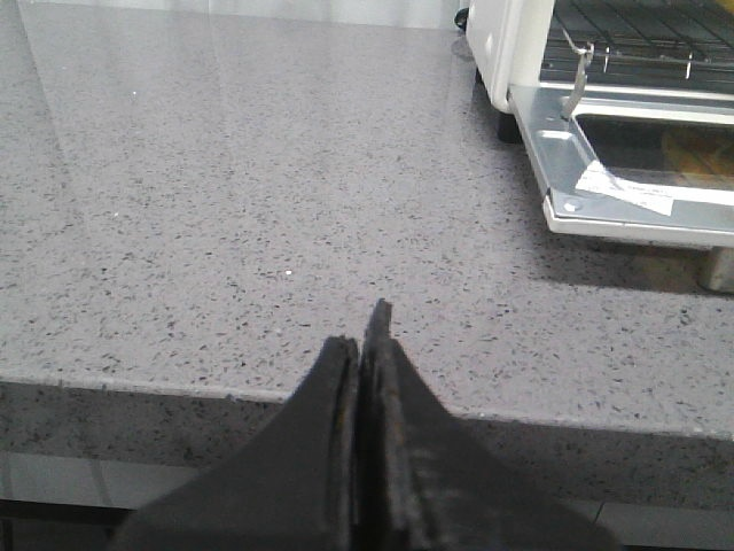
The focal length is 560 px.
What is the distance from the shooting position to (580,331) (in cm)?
21.9

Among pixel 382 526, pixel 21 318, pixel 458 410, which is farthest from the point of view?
pixel 21 318

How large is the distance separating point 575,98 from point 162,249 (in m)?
0.226

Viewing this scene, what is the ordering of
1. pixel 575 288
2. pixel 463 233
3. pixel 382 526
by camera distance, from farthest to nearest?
pixel 463 233 > pixel 575 288 > pixel 382 526

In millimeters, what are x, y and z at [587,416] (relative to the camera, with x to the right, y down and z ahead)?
(71, 53, 182)

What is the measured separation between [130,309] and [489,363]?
137mm

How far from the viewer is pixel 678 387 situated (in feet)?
0.641

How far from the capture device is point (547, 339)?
213 mm

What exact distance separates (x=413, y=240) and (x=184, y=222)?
113mm

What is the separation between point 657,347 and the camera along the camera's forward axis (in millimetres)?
213

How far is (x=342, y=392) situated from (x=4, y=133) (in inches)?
14.21

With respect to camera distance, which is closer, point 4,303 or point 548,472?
point 548,472

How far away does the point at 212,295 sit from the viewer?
0.748ft

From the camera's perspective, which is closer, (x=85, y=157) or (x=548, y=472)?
(x=548, y=472)

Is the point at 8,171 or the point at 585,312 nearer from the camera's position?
the point at 585,312

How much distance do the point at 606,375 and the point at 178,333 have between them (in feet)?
0.506

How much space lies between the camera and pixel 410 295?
233 millimetres

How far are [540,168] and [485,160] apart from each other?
0.337 ft

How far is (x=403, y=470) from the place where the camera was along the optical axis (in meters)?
0.070

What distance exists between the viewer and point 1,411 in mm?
192

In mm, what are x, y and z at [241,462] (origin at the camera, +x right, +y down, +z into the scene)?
(-16, 26, 70)

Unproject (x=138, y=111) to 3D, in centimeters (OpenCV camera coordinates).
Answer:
(-16.5, -9.9, 40.6)

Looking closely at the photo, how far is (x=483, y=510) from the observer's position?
0.061 metres
